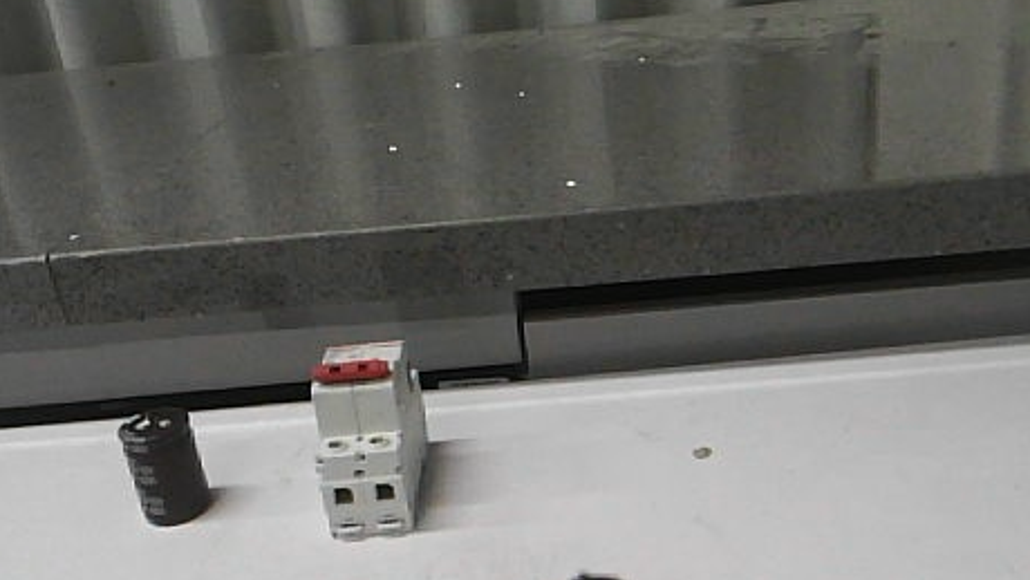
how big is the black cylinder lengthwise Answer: 5.2 cm
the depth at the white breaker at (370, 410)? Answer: 46.6 cm
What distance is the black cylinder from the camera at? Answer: 48.4 cm
